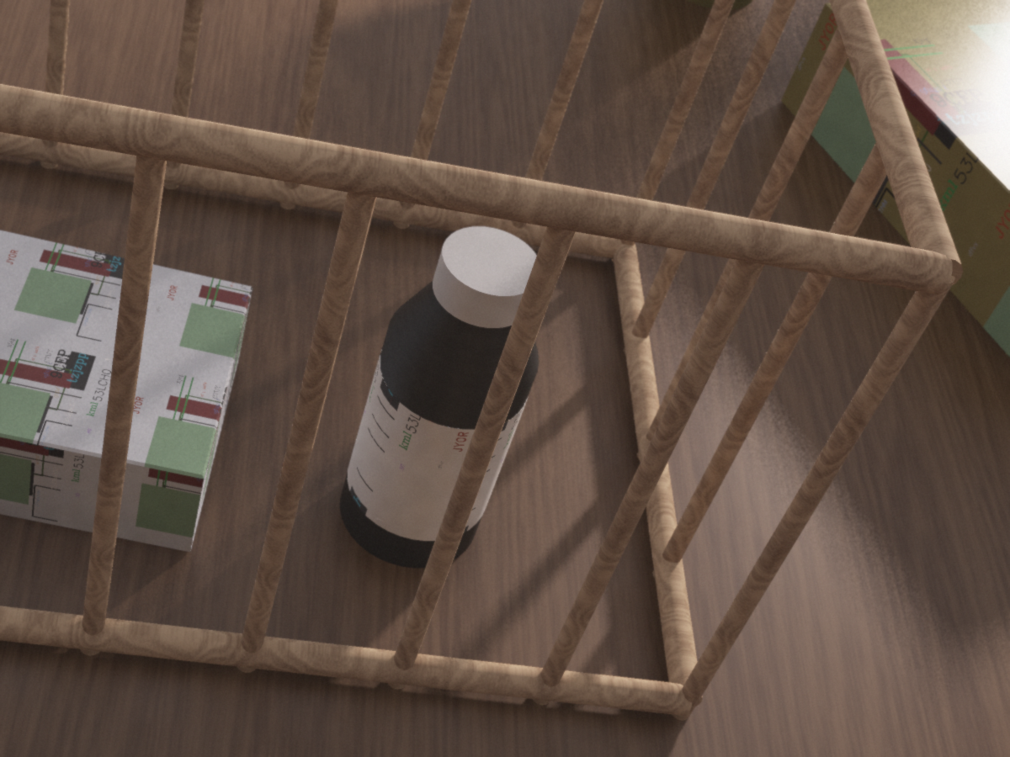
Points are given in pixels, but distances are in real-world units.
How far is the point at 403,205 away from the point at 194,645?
230 millimetres

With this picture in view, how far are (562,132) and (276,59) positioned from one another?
0.133m

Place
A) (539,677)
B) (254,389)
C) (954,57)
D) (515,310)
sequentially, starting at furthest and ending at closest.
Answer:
1. (954,57)
2. (254,389)
3. (539,677)
4. (515,310)

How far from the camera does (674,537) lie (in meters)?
0.540

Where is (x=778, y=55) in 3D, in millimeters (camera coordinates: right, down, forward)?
(142, -167, 824)

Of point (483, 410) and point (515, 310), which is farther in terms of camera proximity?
point (515, 310)

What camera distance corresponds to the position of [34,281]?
0.525 m

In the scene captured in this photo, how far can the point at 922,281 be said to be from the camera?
1.245ft

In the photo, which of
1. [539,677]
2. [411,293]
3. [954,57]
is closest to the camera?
[539,677]

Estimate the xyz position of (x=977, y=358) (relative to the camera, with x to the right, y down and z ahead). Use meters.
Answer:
(0.204, -0.009, 0.688)

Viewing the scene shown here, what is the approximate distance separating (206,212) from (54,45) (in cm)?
8.6

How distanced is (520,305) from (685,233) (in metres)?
0.045

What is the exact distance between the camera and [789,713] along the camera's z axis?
52.8cm

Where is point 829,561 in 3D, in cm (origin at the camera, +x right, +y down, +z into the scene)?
(11.8, 6.7, 58.2)

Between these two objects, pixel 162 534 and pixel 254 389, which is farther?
pixel 254 389

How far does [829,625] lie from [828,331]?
6.24 inches

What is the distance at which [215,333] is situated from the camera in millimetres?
530

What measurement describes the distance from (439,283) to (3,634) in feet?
0.537

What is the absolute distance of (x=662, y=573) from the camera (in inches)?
21.42

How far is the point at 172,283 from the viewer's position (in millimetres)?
541

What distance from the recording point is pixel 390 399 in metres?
0.488

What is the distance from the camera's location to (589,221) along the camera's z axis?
14.26 inches
